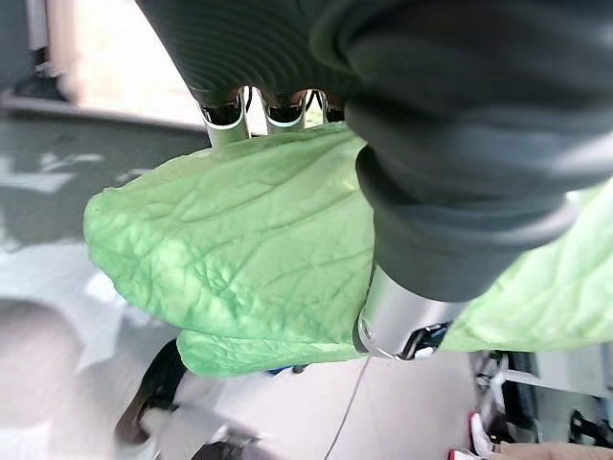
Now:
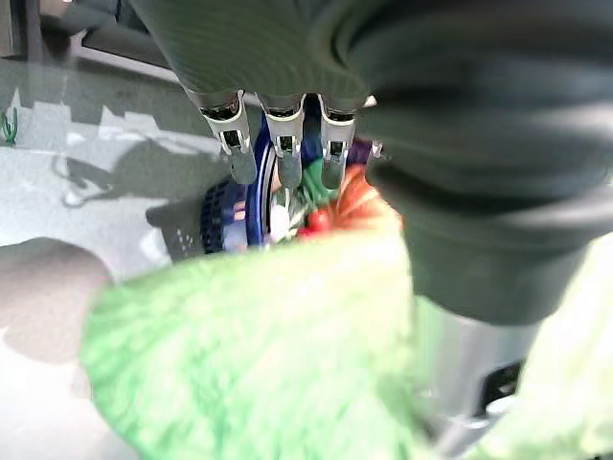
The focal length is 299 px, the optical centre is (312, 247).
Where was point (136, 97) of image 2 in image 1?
[80, 140]
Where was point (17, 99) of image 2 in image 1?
out of view
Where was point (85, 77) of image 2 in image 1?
[21, 126]
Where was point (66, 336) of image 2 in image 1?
[36, 398]
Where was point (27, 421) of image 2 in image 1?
out of view
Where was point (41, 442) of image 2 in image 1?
out of view
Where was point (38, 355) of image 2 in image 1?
[10, 421]
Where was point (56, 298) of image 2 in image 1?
[19, 360]
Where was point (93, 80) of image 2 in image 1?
[29, 127]
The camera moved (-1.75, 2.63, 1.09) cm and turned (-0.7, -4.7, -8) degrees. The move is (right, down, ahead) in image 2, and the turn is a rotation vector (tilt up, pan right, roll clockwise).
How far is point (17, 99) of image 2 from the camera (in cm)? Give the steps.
Same point in image 1: out of view, so can't triangulate
Depth ≈ 51.3 cm
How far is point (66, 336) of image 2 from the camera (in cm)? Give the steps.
Same point in image 1: (36, 398)
Lens distortion: small
Without the rotation = (36, 398) rotated by (0.7, 4.7, 8) degrees = (63, 348)
Shift in y = 348 - 336 = 12 px
Pixels from centre = 348 - 247 = 101 px
Depth = (focal length × move down - pixels from centre × move ahead) / shift = (299 × 2.63 - 101 × 1.09) / 12 = (786.37 - 110.09) / 12 = 676.28 / 12 = 56.4 cm
